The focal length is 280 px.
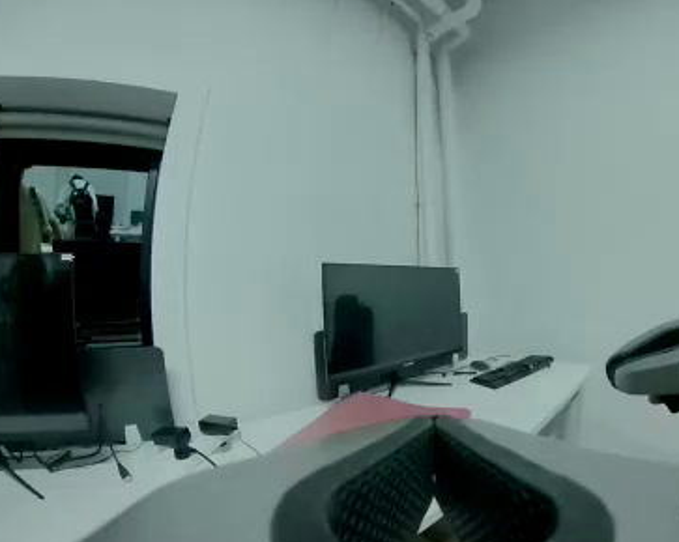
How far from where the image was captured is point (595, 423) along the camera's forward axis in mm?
824

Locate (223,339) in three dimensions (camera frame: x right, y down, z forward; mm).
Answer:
(-372, 210, 902)

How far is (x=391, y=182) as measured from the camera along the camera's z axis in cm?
131.1

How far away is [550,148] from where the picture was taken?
1.068 m

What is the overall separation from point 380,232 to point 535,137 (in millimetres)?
954

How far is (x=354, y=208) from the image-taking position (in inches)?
46.92

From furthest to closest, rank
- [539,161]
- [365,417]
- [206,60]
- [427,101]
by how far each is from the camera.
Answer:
1. [427,101]
2. [539,161]
3. [206,60]
4. [365,417]

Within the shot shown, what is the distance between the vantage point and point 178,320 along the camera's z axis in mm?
834

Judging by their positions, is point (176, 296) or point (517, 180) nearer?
point (176, 296)

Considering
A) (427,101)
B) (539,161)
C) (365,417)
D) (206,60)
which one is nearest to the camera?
(365,417)

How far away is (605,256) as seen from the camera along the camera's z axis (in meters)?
0.863

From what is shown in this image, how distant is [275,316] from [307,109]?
82.6cm

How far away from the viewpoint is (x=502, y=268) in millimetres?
1291

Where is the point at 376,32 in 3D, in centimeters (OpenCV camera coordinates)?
(12.5, -135.3, 134.7)

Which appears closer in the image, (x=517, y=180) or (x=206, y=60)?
(x=206, y=60)

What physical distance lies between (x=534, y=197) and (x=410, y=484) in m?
1.478

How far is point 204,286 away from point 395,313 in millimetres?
623

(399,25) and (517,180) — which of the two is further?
(399,25)

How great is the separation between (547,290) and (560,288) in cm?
6.6

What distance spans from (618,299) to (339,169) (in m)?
1.331

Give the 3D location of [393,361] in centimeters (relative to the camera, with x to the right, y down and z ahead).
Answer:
(17.8, 31.7, 94.2)

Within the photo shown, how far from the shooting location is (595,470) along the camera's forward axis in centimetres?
4.1

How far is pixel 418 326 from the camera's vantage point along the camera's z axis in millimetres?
1005
